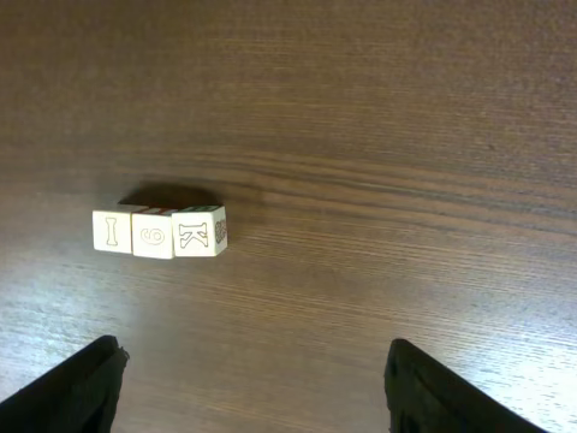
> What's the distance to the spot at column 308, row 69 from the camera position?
26.0 cm or so.
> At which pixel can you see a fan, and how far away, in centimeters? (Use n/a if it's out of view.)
n/a
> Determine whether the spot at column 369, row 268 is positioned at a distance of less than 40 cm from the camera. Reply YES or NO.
YES
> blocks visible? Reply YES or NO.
YES
